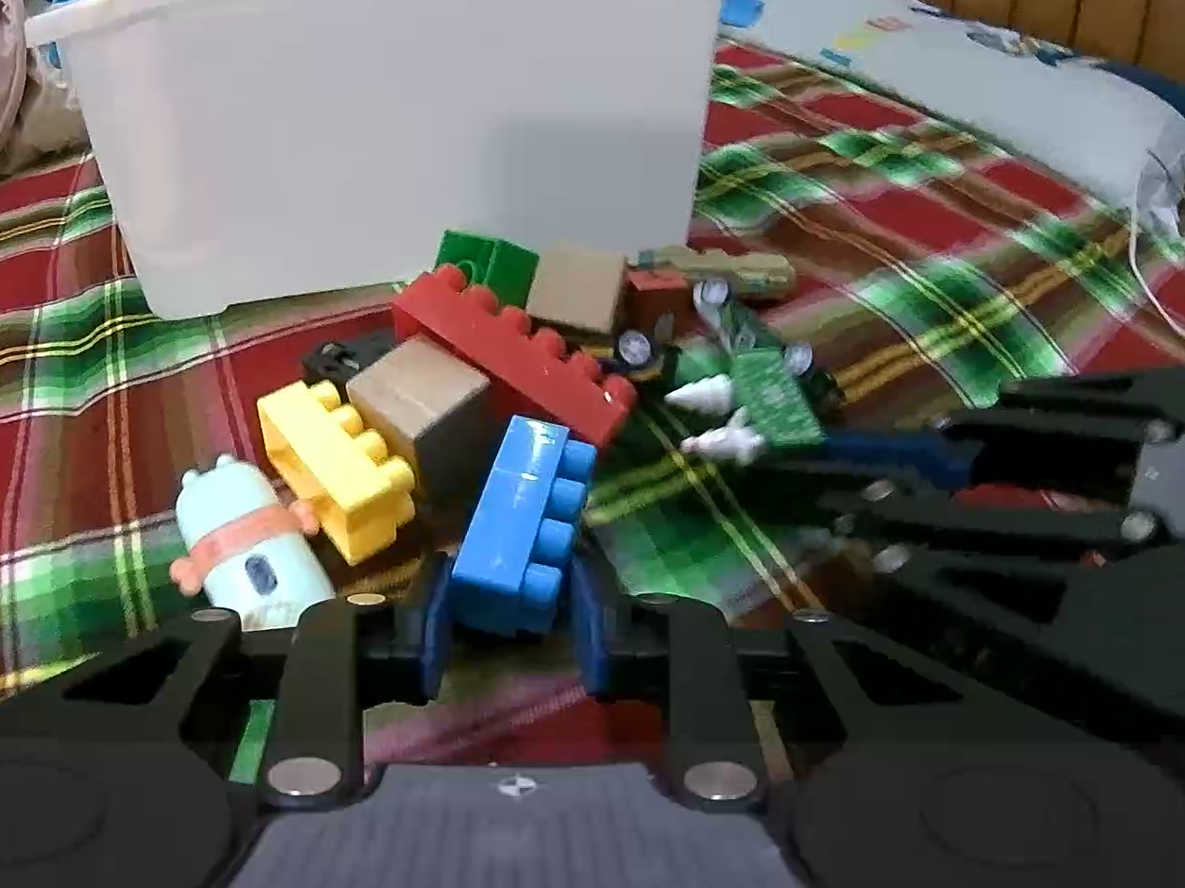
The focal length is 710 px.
Point to the white tub, then give the depth in cm.
Answer: (407, 116), 22.9 centimetres
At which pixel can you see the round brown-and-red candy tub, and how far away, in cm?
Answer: Not in frame.
Where in the image do you see a yellow brick, and how far from the camera (in cm)?
Answer: (332, 461), 17.4 centimetres
Is a red brick in the frame? True or false?
Answer: True.
